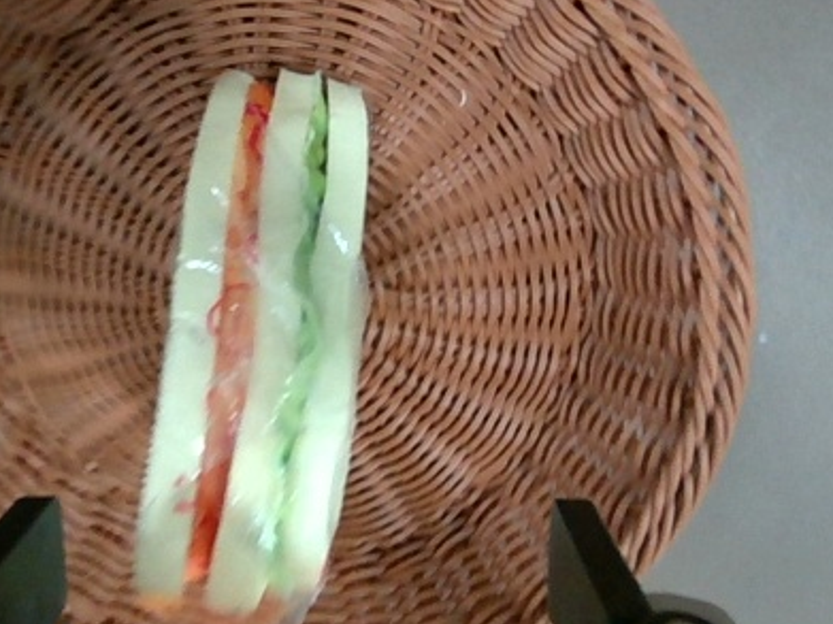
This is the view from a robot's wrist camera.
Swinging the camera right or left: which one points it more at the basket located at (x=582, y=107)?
right
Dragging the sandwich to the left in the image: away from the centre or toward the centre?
away from the centre
